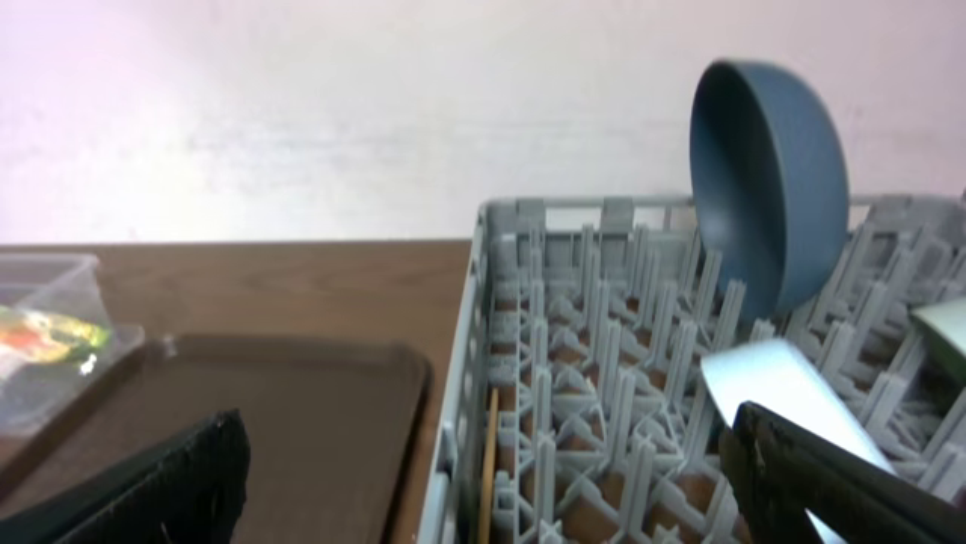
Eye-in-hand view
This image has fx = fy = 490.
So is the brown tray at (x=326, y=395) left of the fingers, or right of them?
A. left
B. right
A
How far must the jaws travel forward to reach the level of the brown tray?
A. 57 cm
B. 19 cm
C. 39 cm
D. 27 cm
D
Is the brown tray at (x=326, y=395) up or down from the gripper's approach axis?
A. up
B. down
B
